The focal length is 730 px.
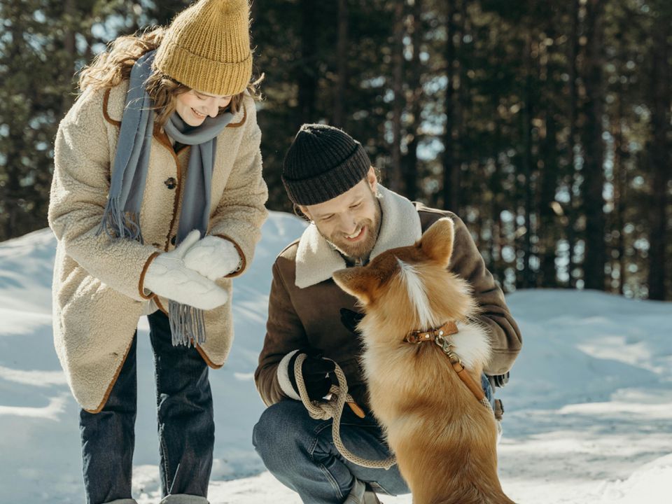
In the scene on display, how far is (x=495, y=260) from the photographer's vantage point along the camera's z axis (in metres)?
26.9

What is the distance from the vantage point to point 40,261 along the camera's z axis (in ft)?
24.3

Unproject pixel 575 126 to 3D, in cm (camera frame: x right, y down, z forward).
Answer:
(727, -382, 2211)

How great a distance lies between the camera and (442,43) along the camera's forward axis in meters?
23.9

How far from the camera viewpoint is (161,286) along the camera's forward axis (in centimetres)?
279

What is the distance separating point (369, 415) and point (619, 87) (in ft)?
79.9

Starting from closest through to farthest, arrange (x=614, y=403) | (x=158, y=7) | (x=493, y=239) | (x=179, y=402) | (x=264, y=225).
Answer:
1. (x=179, y=402)
2. (x=614, y=403)
3. (x=264, y=225)
4. (x=158, y=7)
5. (x=493, y=239)

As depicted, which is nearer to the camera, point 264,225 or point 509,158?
point 264,225

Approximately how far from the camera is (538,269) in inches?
960

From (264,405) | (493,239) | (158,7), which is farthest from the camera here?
(493,239)

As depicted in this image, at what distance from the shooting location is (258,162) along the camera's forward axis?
3383 mm

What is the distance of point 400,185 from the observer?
1748 centimetres

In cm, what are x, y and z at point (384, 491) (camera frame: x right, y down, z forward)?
(22, 109, 332)

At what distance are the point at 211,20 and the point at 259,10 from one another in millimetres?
15874

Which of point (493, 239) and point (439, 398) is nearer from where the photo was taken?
point (439, 398)

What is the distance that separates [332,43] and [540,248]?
29.5ft

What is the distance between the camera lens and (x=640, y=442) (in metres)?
5.22

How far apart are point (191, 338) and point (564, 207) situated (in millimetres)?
19864

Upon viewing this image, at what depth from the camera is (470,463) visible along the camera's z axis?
2.48 meters

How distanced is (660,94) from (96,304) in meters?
21.3

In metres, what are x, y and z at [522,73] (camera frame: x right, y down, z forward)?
(6.28, -6.00, 24.48)

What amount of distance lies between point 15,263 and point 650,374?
7.04m

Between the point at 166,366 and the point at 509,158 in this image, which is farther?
the point at 509,158
